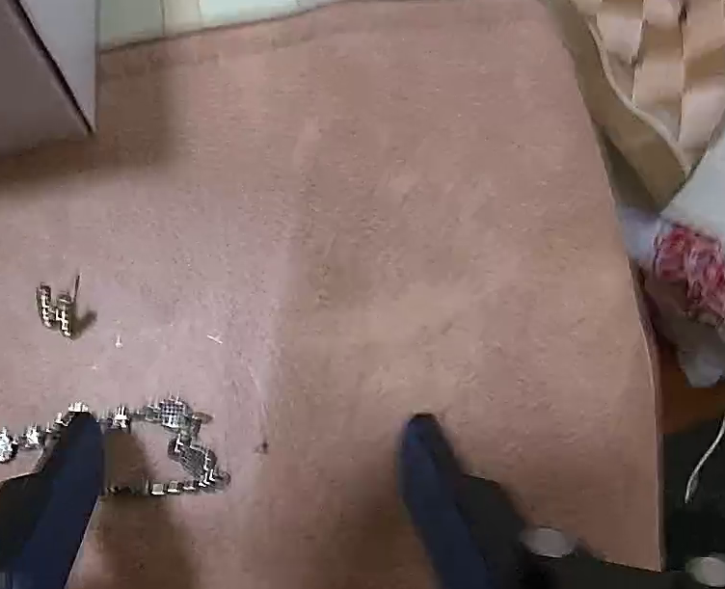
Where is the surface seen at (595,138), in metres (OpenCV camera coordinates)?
(0.069, -0.043, 0.159)

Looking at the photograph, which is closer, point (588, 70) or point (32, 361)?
point (32, 361)

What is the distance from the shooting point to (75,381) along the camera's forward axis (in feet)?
0.41

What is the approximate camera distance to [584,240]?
0.490ft

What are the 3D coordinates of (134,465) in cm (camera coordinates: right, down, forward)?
(-5.0, 3.9, 12.2)

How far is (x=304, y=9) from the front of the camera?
15.7cm

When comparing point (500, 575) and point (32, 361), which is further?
point (32, 361)

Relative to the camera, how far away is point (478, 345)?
0.14 metres

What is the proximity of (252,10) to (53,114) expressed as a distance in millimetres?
66

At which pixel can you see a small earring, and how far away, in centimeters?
(59, 311), 12.8 centimeters

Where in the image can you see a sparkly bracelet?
[181,450]

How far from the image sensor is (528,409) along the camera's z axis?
137 millimetres

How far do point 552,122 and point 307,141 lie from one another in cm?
7.0

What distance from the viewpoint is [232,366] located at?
130 millimetres

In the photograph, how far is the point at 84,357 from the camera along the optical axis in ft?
0.41

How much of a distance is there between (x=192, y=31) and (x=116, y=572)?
0.472 ft

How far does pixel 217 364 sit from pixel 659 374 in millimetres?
602

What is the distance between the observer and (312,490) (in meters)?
0.13

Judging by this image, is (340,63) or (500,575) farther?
(340,63)
